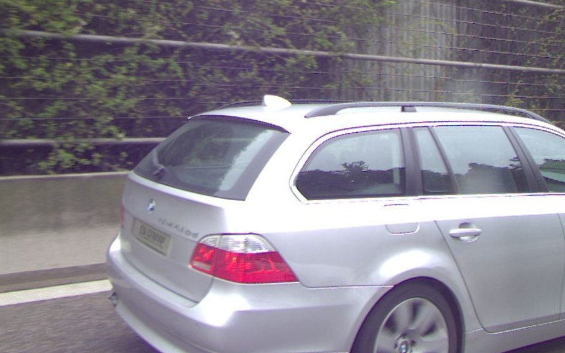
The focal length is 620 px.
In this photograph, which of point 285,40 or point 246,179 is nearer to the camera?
point 246,179

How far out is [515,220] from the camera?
12.0 feet

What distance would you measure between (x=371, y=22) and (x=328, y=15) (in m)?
0.87

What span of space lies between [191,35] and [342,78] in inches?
98.0

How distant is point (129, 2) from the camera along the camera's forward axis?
20.5ft

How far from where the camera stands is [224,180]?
256cm

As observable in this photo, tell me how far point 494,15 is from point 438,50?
132 centimetres

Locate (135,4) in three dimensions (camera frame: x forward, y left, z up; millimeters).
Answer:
(6302, 1546, 1729)

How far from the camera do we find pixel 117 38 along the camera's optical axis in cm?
608

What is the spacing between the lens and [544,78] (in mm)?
9931

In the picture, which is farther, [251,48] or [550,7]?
[550,7]

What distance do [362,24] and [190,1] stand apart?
267 centimetres

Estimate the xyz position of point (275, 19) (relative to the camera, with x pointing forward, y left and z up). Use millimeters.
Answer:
(7245, 78, 1797)

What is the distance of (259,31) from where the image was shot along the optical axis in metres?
6.98

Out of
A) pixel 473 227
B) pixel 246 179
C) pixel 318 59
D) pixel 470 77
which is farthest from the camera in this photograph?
pixel 470 77

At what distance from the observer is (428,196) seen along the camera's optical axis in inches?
126

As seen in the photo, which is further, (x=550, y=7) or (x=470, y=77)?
(x=550, y=7)

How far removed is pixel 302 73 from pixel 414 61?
2.09 metres

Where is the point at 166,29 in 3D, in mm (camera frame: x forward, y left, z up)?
(6389, 1235, 1484)

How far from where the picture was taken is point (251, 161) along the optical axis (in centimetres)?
273

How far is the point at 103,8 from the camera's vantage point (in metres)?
5.99

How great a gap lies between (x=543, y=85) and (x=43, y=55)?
7661 mm

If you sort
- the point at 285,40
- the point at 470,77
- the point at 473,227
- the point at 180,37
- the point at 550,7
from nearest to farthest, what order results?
1. the point at 473,227
2. the point at 180,37
3. the point at 285,40
4. the point at 470,77
5. the point at 550,7
